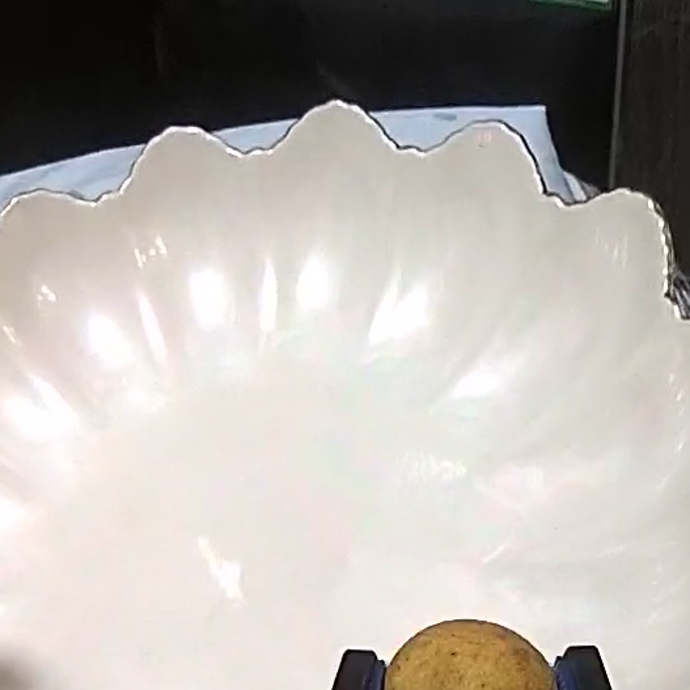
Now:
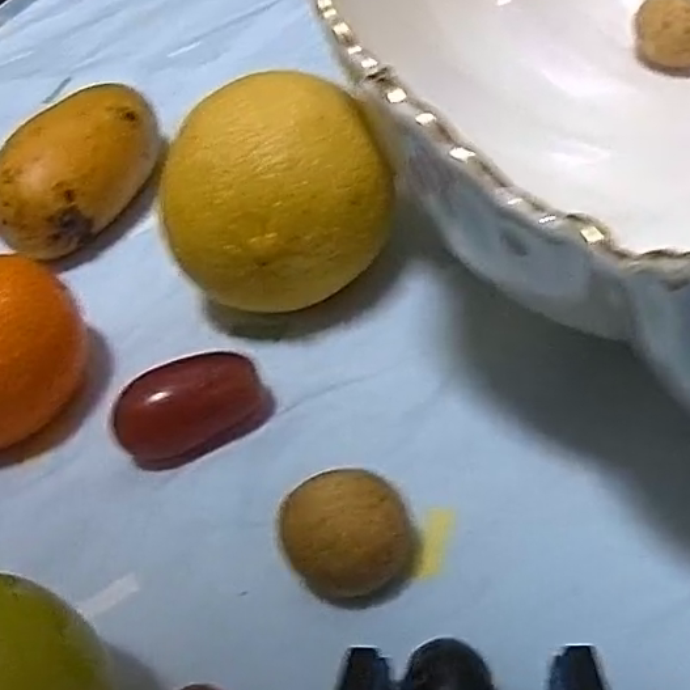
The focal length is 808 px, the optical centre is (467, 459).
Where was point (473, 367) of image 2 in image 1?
out of view
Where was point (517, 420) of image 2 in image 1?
out of view
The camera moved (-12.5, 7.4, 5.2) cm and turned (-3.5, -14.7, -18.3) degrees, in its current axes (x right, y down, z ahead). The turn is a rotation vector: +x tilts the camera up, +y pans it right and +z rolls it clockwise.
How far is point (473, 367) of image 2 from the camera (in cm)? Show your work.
Match in image 1: out of view, so can't triangulate
Depth ≈ 17.0 cm
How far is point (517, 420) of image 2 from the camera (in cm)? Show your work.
Match in image 1: out of view, so can't triangulate
Depth ≈ 16.1 cm
